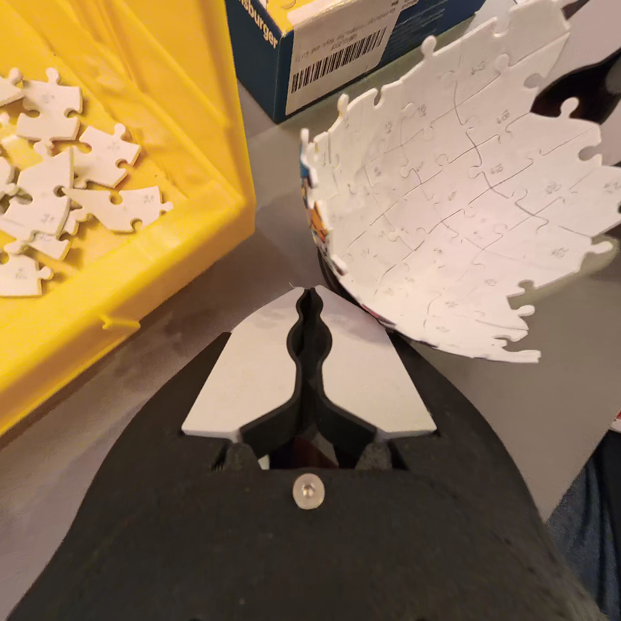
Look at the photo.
What's the z-distance of pixel x=80, y=353 from the camera (inches)? Tell me briefly.

Estimated at 3.5in.

whats closer to the camera pixel x=393, y=0 or pixel x=592, y=593
Tell me briefly.

That's pixel x=393, y=0.

What's the distance from my viewpoint to pixel x=112, y=371 (inches)? Tell me briefly.

About 4.9in.

Is pixel x=601, y=259 or pixel x=362, y=287 the nearer one? Tell me briefly.

pixel x=362, y=287

Estimate the true distance between pixel x=112, y=371 and pixel x=14, y=43. I need it in inches. Tell me briefly.

Roughly 6.9in in a straight line.

Give me the range from the camera to pixel x=14, y=43. I need it in inches. Tell me briefly.

About 5.2in from the camera.

how far pixel x=80, y=353 from pixel x=393, y=0
I need it in inches. Tell me briefly.

I get 8.5in.

